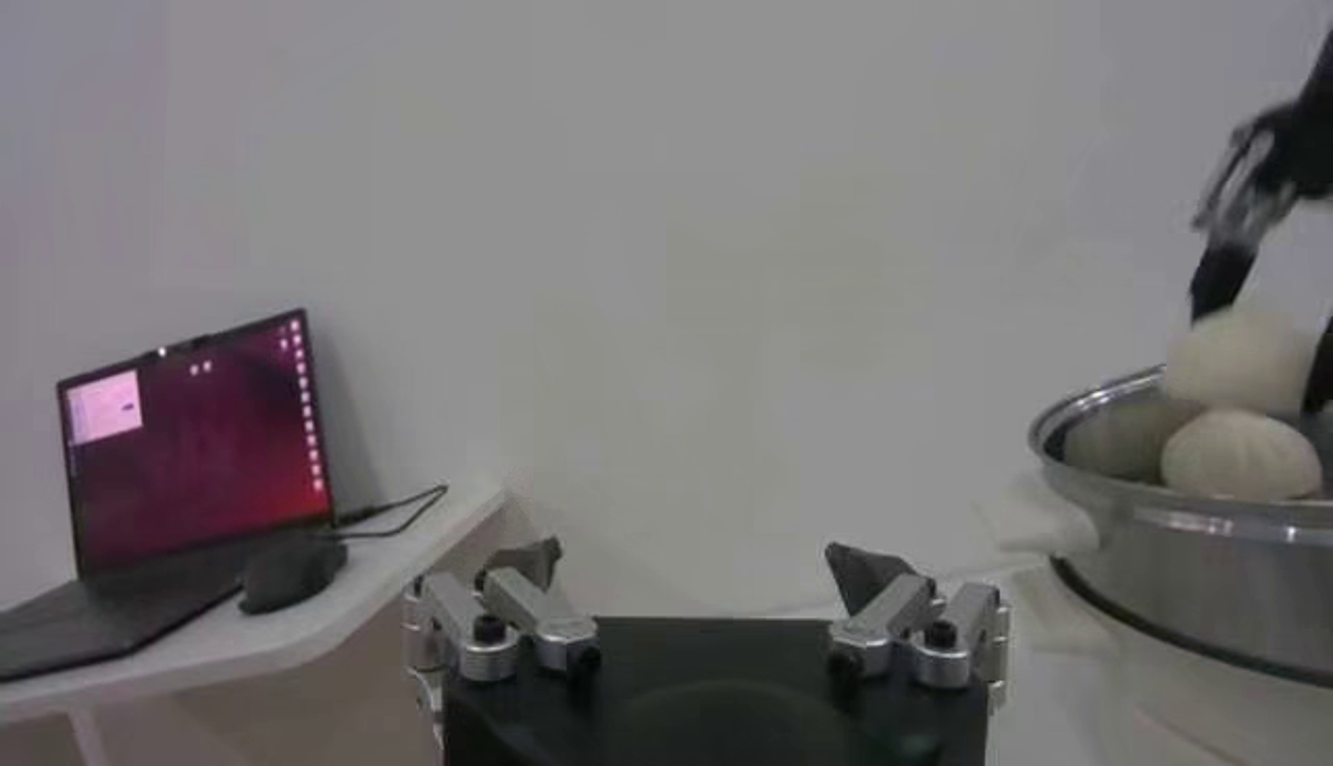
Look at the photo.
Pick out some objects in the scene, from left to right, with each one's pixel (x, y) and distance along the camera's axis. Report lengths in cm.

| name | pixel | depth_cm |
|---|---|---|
| black laptop | [186, 461] | 77.7 |
| black computer mouse | [286, 573] | 53.3 |
| silver metal steamer pot | [1234, 581] | 27.3 |

